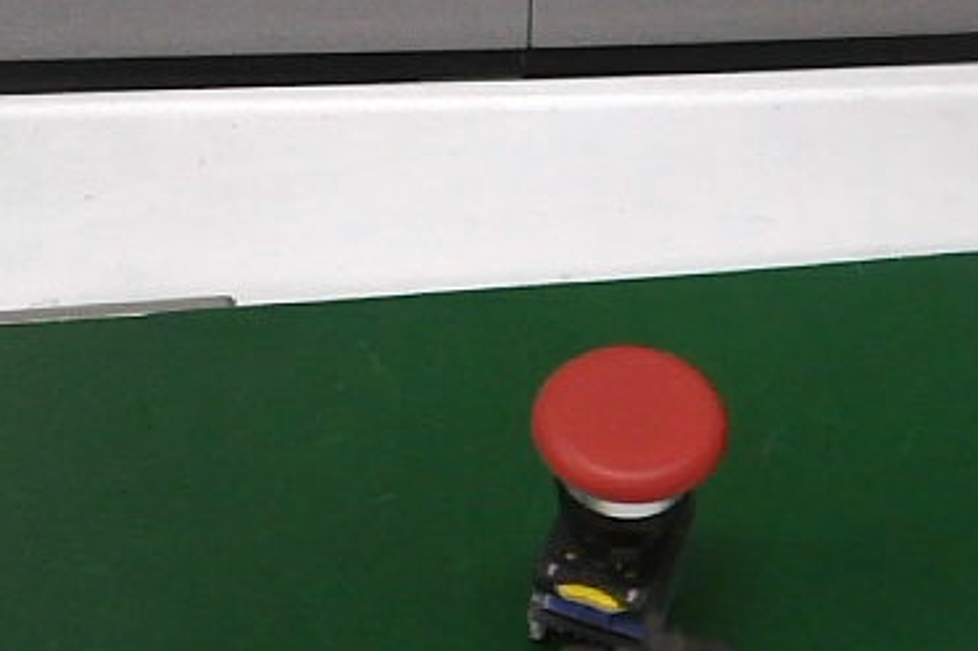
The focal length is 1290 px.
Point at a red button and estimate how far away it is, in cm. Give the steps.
Pixel: (628, 420)
Opposite edges: (533, 424), (726, 424)
Apparent size = 726 - 533 = 193 px
True size ≈ 3.7 cm
Distance from the camera = focal length × true size / apparent size = 1290 × 3.7 / 193 = 24.7 cm
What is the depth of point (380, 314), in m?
0.36
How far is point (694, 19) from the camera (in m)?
0.54
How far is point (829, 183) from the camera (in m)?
0.52
